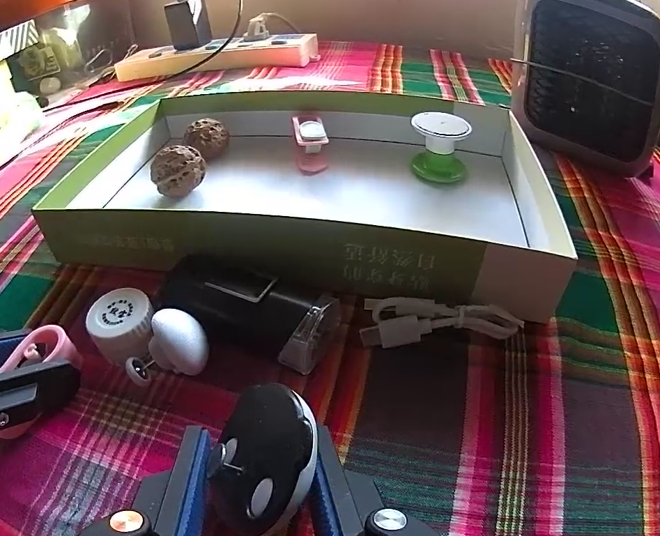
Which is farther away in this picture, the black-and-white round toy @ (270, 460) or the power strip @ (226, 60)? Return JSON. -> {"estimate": "power strip"}
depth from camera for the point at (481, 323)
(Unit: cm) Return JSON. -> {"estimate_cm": 15.0}
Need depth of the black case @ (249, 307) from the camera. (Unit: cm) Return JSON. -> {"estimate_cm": 14.1}
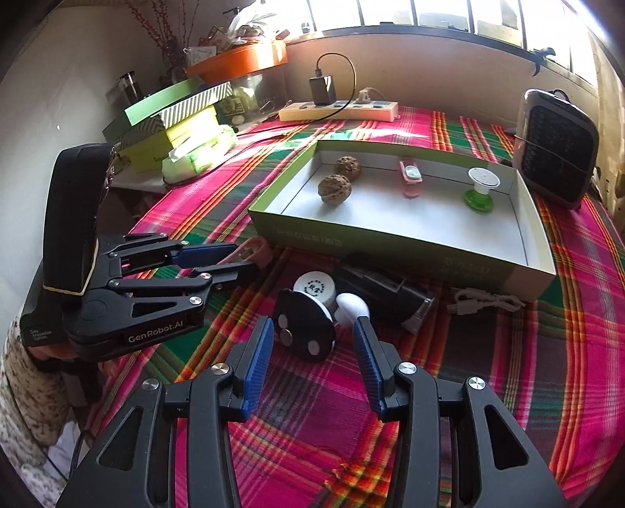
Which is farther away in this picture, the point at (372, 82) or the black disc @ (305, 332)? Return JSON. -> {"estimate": "point at (372, 82)"}
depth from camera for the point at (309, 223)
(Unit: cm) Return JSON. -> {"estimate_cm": 16.9}
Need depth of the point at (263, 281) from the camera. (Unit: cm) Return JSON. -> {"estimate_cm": 18.6}
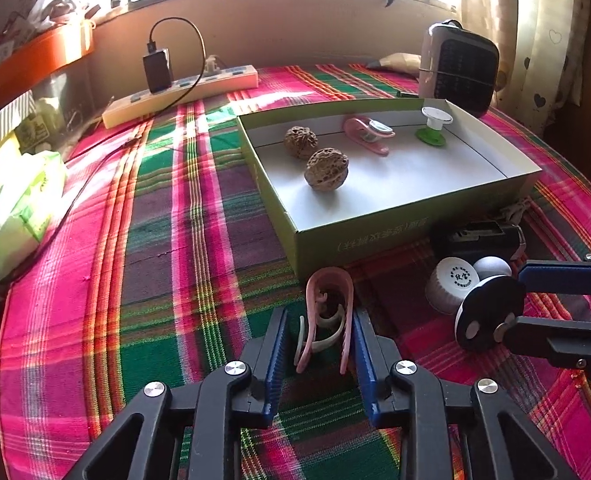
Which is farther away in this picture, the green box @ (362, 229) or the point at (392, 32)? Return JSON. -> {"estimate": "point at (392, 32)"}
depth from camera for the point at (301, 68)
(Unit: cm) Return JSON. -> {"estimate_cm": 45.4}
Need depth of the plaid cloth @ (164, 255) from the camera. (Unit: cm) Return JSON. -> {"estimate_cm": 15.7}
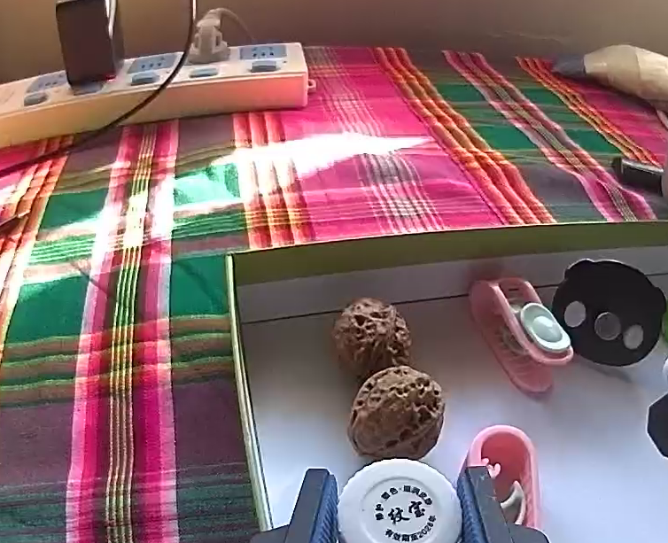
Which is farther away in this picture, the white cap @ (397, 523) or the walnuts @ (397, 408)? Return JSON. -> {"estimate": "walnuts"}
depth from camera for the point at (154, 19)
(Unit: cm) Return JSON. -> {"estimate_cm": 48.1}
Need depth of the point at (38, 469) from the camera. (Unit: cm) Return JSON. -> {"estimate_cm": 15.9}
